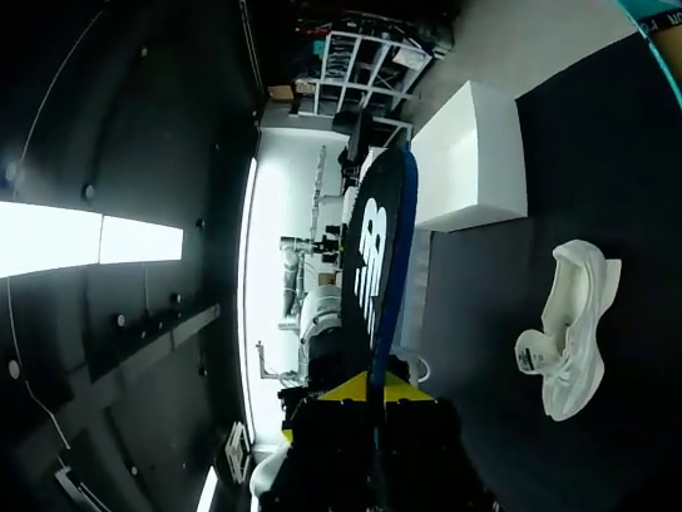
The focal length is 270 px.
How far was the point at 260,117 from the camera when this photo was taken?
15.062 feet

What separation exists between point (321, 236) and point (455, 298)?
3789 millimetres

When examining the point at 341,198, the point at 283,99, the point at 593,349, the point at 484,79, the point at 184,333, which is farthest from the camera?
the point at 283,99

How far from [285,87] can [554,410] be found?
4994 mm

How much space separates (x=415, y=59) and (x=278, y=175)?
10.359 feet

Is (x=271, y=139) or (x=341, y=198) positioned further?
(x=271, y=139)

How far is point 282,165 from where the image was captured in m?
4.78

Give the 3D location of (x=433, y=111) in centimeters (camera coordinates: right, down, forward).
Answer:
(104.5, -178.5, 271.1)

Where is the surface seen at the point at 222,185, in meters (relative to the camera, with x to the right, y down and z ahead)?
(-2.314, -1.381, 4.619)

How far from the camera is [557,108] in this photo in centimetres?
33.1

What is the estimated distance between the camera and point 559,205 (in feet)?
1.16

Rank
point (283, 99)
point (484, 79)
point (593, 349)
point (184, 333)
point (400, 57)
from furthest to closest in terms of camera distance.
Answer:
point (283, 99)
point (184, 333)
point (400, 57)
point (484, 79)
point (593, 349)

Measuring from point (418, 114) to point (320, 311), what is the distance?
3638 mm

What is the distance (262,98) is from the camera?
4.49m

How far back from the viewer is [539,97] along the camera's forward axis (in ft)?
1.23

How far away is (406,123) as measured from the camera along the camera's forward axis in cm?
343.8

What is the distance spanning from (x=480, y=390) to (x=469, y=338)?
0.15 metres

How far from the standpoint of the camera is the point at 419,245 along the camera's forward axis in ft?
3.37

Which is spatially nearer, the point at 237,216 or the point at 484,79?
the point at 484,79

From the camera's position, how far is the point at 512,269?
0.49m

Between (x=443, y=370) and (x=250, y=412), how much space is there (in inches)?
213.30

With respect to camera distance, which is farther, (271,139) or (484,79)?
(271,139)

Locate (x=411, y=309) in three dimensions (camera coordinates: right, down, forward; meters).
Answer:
(0.293, 0.222, 1.054)
